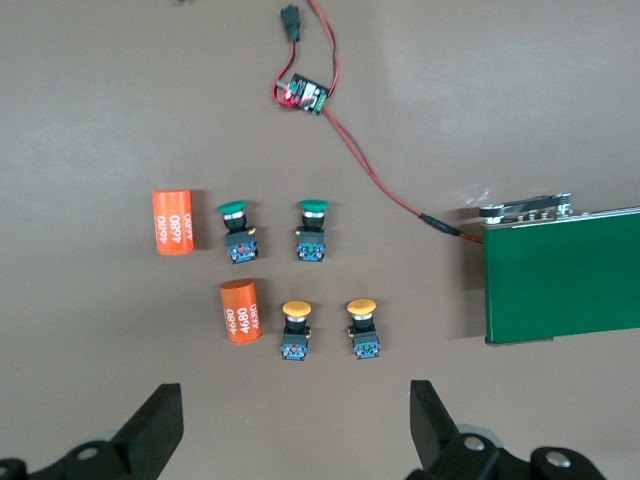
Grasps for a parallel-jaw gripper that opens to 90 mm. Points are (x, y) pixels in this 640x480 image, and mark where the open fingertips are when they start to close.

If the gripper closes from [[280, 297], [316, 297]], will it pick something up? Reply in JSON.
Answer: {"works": false, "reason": "slips"}

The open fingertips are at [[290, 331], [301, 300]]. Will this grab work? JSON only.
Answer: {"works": false, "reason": "finger_hits_object"}

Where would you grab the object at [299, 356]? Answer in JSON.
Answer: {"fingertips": [[277, 327], [317, 329]]}

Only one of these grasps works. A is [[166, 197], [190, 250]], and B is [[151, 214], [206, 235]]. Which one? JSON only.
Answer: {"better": "B", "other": "finger_hits_object"}

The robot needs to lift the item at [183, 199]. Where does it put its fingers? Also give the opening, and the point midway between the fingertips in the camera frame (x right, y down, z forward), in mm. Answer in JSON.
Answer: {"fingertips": [[147, 219], [209, 228]], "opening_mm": 83, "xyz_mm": [-192, -27, 515]}

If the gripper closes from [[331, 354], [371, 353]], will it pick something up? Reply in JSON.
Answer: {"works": false, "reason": "finger_hits_object"}

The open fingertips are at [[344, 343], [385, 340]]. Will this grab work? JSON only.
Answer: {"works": true}

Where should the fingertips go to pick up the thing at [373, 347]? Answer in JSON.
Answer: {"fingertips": [[341, 328], [382, 323]]}

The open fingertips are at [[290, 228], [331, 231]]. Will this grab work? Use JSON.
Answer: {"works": true}

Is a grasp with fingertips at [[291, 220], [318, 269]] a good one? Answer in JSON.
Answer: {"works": true}

